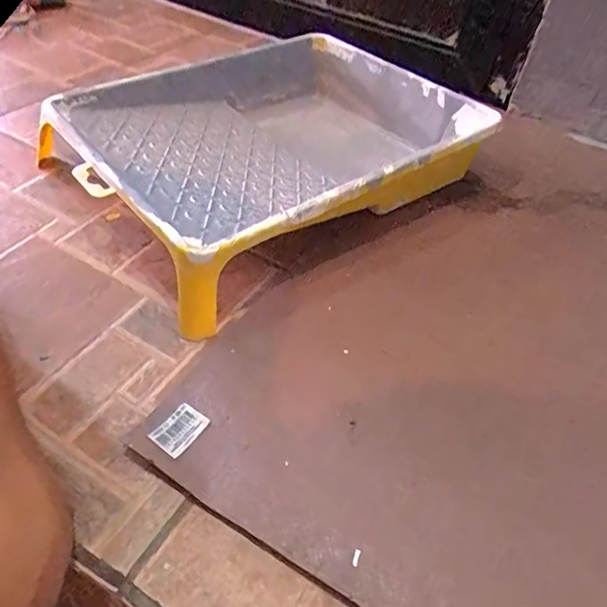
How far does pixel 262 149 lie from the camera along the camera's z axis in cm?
46.8

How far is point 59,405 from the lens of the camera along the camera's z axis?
305mm

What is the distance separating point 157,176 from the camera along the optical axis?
388mm

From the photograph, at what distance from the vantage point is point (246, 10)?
743 millimetres

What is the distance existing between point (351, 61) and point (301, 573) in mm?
498

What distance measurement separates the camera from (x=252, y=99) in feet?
1.815

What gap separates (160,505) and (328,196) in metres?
0.219

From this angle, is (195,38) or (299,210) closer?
(299,210)

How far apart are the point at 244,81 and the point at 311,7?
20.0 cm

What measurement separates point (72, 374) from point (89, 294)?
0.228 feet

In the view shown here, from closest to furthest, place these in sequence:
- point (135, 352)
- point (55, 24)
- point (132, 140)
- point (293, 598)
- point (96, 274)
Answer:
point (293, 598)
point (135, 352)
point (96, 274)
point (132, 140)
point (55, 24)

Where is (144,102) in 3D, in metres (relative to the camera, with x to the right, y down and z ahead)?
(-0.145, -0.183, 0.472)

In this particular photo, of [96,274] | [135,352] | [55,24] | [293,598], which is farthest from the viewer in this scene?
[55,24]

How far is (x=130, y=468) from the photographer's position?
0.916 feet

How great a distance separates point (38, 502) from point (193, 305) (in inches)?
5.54

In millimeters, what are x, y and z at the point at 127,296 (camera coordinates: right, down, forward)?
(-123, -5, 364)

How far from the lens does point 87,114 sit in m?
0.449

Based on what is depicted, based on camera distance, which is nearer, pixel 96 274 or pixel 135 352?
pixel 135 352

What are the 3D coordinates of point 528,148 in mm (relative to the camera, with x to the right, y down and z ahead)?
(281, -194, 649)

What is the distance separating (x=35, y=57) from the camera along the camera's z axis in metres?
0.623

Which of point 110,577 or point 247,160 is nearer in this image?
point 110,577

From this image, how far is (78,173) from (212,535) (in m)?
0.265

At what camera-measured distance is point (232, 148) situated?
1.489 ft
